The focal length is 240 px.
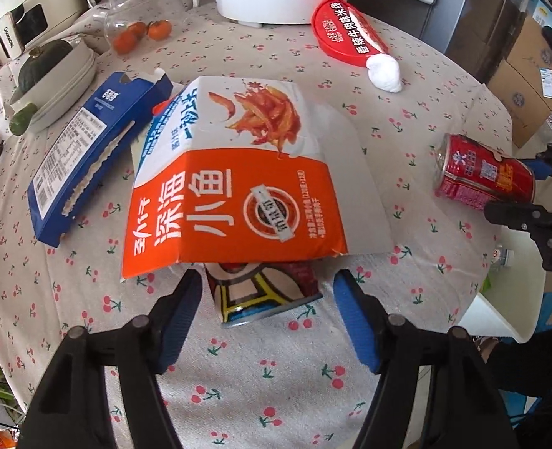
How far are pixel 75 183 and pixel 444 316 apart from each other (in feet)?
0.933

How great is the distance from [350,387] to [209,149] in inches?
5.98

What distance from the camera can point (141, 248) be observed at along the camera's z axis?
9.7cm

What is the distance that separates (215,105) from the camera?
0.117 m

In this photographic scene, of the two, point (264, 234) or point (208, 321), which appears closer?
point (264, 234)

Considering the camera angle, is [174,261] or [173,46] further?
[173,46]

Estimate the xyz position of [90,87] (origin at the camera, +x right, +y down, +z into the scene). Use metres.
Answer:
(-0.272, -0.199, 0.222)

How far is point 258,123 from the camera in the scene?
0.118 m

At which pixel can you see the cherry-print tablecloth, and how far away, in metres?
(238,376), 0.116 metres

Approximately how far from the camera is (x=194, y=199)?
0.303 feet

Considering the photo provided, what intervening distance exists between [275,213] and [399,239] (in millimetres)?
100

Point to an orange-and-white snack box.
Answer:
[238,180]

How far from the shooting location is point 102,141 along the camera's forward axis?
13.2cm

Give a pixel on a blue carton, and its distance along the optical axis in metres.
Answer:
(92, 153), 0.129 metres

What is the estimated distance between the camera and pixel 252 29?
0.252 m

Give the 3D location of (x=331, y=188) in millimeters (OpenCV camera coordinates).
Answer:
(28, -18, 114)

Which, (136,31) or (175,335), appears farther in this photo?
(136,31)

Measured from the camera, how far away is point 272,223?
97 millimetres

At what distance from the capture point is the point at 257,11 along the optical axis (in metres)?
0.222

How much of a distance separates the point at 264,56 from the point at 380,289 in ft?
0.868
